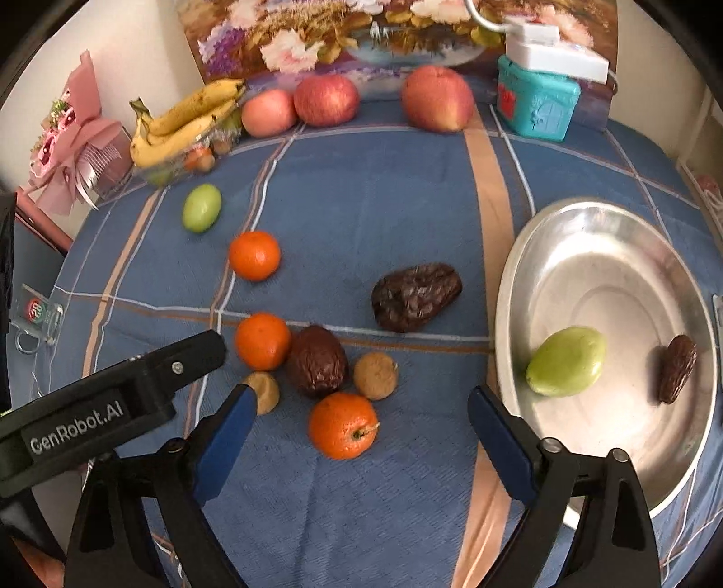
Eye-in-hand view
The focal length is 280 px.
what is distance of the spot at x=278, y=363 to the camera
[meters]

Depth: 0.159 m.

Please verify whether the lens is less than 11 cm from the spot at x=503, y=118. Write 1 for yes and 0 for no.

0

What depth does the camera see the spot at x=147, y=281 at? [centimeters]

Depth: 23.4 cm.

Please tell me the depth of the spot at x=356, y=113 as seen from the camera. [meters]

I'd say 0.265 m.

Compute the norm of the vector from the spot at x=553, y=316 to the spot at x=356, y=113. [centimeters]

It comes to 29.3 cm.

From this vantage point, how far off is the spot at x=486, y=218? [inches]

7.1 in or so.

